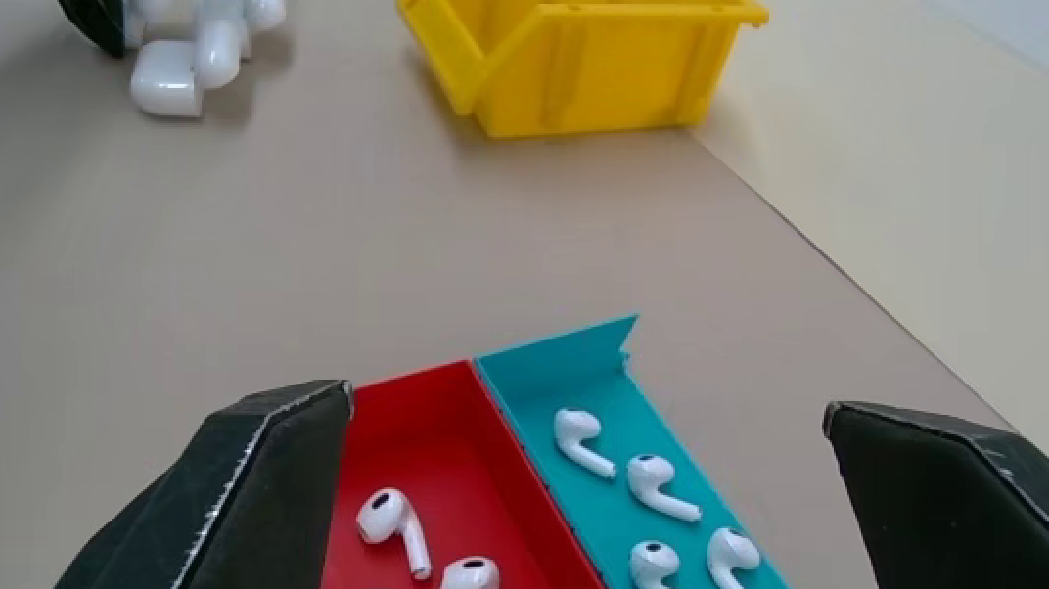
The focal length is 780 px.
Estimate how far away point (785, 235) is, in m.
0.412
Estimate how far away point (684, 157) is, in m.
0.449
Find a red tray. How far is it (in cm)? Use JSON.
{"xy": [429, 437], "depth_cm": 28.2}
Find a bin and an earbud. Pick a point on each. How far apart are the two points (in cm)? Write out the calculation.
Bin: at (556, 30), depth ≈ 38.4 cm
Earbud: at (652, 560), depth ≈ 25.6 cm
Difference in the image plane ≈ 23.3 cm
Depth difference = 38.4 - 25.6 = 12.8 cm
Total distance = sqrt(difference in the image plane^2 + depth difference^2) = sqrt(23.3^2 + 12.8^2) = 26.6 cm
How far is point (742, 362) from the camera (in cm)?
33.8
